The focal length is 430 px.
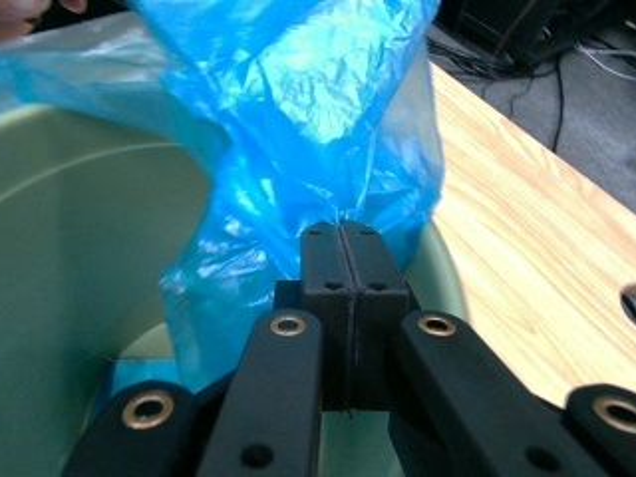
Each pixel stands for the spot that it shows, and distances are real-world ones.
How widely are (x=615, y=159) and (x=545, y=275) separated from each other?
50.22 inches

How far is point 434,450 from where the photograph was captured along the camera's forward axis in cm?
6.3

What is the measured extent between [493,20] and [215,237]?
1.660 m

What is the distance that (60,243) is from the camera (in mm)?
214

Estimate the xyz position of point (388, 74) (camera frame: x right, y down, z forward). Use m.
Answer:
(0.023, -0.055, 0.146)

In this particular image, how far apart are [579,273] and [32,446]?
1.424 feet

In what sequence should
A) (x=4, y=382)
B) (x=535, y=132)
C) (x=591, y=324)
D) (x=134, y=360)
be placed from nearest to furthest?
(x=4, y=382), (x=134, y=360), (x=591, y=324), (x=535, y=132)

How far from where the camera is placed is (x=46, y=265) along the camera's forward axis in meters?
0.214

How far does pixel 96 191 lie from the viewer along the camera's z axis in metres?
0.213

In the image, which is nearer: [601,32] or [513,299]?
[513,299]

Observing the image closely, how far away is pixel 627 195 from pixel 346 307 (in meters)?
1.536

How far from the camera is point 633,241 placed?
0.422 metres

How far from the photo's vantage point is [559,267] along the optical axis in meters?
0.397

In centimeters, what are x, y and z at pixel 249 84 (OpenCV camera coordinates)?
(-2.4, -5.3, 14.6)

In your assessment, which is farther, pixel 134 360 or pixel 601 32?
pixel 601 32

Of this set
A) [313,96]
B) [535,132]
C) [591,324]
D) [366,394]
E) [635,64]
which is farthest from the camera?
[635,64]

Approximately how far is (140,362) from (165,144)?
17.3 centimetres

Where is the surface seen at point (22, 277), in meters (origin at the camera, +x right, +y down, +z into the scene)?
(-0.147, 0.019, 0.205)

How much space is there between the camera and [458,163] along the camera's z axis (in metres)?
0.463

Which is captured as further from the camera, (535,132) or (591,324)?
(535,132)

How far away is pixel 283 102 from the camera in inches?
5.58

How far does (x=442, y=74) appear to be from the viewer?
0.554m

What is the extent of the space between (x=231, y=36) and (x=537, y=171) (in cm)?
40.7
